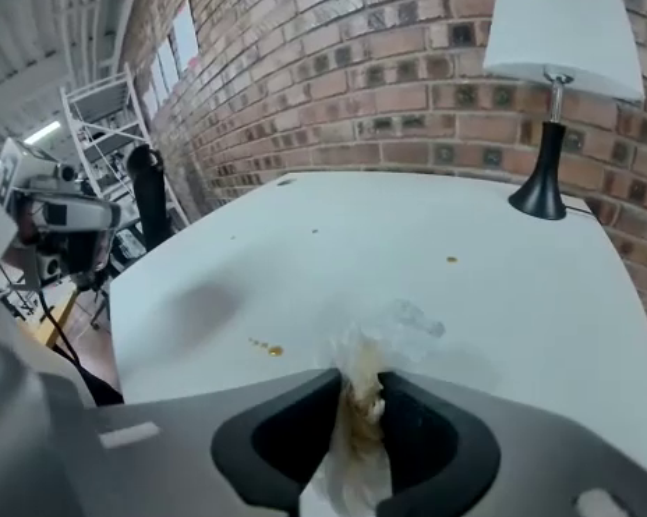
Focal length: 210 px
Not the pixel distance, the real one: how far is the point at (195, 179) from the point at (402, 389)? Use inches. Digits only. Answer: 65.6
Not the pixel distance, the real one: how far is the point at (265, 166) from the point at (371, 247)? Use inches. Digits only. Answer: 28.0
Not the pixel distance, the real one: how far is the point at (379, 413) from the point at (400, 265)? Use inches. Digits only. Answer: 5.8
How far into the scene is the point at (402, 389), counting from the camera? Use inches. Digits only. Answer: 3.0
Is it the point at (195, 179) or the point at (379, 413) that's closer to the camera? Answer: point at (379, 413)
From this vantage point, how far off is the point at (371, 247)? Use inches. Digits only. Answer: 9.5
